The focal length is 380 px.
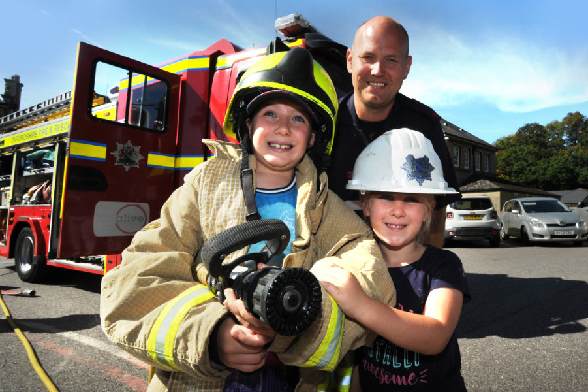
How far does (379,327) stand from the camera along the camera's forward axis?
119 cm

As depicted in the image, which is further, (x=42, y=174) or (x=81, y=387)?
(x=42, y=174)

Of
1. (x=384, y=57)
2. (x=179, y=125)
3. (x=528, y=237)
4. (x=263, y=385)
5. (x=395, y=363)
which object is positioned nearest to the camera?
(x=263, y=385)

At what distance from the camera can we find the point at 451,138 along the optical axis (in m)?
30.1

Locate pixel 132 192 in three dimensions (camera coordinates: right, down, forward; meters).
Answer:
(-1.84, -0.04, 4.29)

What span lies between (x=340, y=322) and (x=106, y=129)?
386 centimetres

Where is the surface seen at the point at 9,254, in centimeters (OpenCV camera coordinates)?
(-498, 102, 659)

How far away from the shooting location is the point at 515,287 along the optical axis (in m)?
6.13

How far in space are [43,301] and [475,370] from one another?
543 cm

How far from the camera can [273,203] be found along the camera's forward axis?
1.65m

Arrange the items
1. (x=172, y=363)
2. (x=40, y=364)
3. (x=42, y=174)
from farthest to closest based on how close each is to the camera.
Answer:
(x=42, y=174) > (x=40, y=364) > (x=172, y=363)

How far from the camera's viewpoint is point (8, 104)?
404 inches

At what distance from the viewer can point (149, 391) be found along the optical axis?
1.38m

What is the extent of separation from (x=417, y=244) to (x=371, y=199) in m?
0.31

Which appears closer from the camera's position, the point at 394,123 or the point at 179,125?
the point at 394,123

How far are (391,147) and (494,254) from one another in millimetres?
9980

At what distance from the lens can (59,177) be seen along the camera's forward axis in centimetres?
493

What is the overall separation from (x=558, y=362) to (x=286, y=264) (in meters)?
3.20

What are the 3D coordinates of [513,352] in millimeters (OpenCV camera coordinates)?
(2019, 1439, 3467)

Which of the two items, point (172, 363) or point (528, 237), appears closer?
point (172, 363)

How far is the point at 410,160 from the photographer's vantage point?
1747 millimetres

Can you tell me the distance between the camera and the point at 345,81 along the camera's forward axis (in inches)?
178

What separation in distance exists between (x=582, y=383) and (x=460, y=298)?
225cm
